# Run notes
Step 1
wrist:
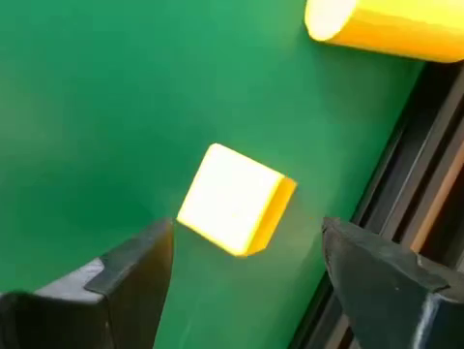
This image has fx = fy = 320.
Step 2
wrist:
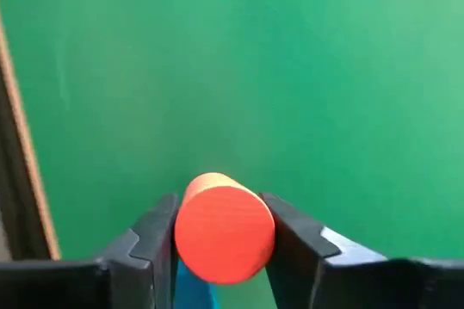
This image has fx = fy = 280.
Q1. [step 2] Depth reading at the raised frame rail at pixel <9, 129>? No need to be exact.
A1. From where the picture was taken, the raised frame rail at pixel <9, 129> is about 0.15m away.

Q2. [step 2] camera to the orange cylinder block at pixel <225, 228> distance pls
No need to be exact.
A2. Relative to the camera, the orange cylinder block at pixel <225, 228> sits at a depth of 0.08m.

